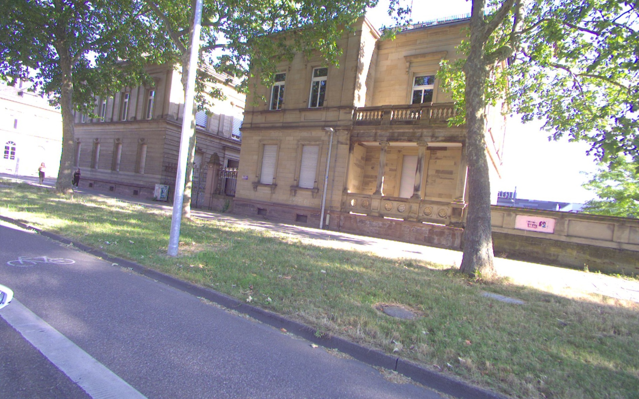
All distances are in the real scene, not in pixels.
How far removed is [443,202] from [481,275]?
247 inches

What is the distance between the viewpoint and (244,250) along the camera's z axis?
302 inches

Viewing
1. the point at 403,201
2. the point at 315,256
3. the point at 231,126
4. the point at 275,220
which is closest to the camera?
the point at 315,256

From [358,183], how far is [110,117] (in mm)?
22312

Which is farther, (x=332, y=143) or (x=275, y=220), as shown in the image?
(x=275, y=220)

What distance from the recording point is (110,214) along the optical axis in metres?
12.0

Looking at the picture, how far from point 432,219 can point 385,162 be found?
3.15 metres

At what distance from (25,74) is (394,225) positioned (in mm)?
21353

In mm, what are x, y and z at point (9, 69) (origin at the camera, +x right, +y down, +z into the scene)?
(-16020, -6879, 16904)

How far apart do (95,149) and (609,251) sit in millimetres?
33916

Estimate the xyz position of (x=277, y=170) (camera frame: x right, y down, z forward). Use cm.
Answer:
(-229, -189, 1711)

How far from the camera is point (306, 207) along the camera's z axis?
52.6 ft

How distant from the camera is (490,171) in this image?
7098mm

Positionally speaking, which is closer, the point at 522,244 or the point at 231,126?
the point at 522,244

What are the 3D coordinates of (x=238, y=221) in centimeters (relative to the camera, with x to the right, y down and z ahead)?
(-374, 56, 1487)

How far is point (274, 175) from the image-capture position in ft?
56.6

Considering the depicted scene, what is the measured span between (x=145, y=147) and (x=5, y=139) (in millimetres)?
40215

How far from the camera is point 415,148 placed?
15296 mm

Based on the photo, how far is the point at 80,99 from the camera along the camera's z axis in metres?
19.6

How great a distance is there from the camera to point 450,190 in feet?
47.3

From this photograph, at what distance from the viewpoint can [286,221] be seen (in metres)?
16.6

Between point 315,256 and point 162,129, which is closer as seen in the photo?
point 315,256

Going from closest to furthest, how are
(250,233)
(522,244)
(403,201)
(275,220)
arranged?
(250,233) < (522,244) < (403,201) < (275,220)
